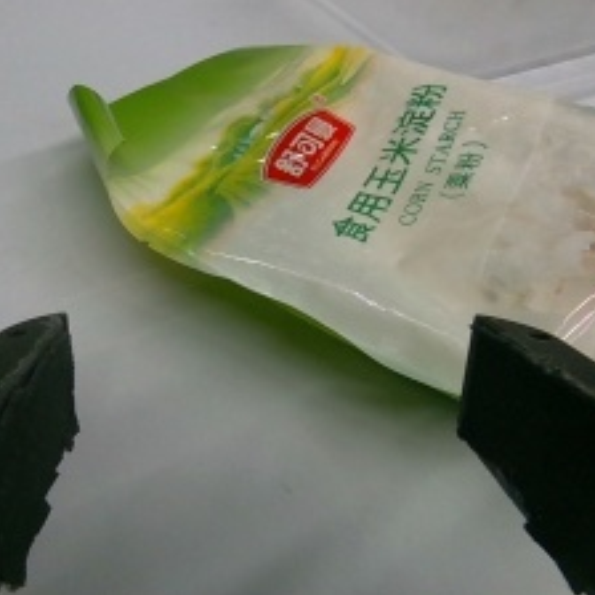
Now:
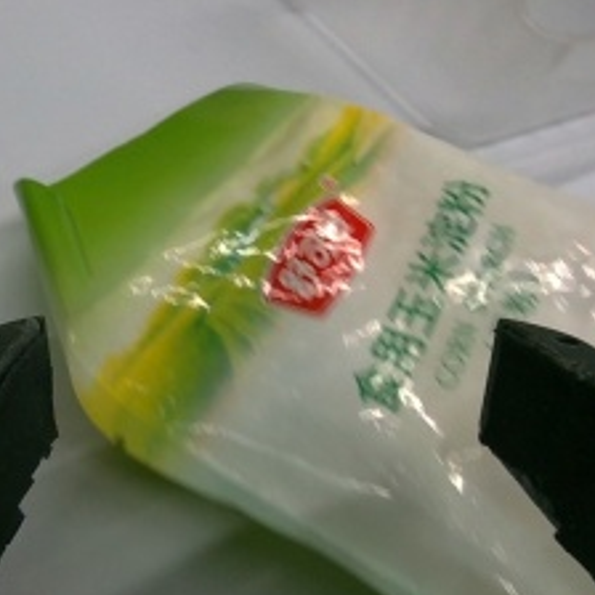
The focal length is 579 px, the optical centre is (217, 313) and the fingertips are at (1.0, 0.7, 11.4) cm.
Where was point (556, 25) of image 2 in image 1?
out of view
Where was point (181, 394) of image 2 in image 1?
[195, 230]
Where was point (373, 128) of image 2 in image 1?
[357, 60]
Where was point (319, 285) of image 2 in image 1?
[306, 167]
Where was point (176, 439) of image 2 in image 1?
[190, 253]
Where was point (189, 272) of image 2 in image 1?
[204, 160]
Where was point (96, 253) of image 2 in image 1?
[133, 154]
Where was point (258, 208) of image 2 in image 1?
[259, 118]
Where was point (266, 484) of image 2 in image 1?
[259, 283]
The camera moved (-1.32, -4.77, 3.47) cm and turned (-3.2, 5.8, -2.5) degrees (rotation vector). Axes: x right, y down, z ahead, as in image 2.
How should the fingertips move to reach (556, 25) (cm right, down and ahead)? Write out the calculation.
Match in image 1: out of view, so can't triangulate
Depth by eye ≈ 19.2 cm
Right of the camera ≈ 11.4 cm
Down from the camera ≈ -9.7 cm
From the fingertips = (right, down, depth) - fingertips = (11.4, -9.7, 19.2) - (1.0, 0.7, 11.4) = (10.4, -10.4, 7.8) cm
Would the fingertips close on that exact spot? no
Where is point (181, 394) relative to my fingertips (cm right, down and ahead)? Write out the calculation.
Match in image 1: (195, 230)
Lens distortion: small
With the camera's turn undone = (195, 230) rotated by (3.2, -5.8, 2.5) degrees = (140, 194)
Parallax in y = 194 - 394 = -200 px
Pixels from centre = 194 - 313 = -119 px
Depth = (focal length * move down - pixels from centre * move ahead) / parallax = (579 * (-4.77) - (-119) * 3.47) / (-200) = (-2761.83 - (-412.93)) / (-200) = -2348.9 / (-200) = 11.7 cm
Right of the camera = (x - centre x) * depth / focal length = (181 - 217) * 11.7 / 579 = -0.7 cm
Down from the camera = (y - centre y) * depth / focal length = (394 - 313) * 11.7 / 579 = 1.6 cm
From the fingertips = (right, down, depth) - fingertips = (-0.7, 1.6, 11.7) - (1.0, 0.7, 11.4) = (-1.7, 0.9, 0.3) cm
Would the fingertips close on that exact spot? yes
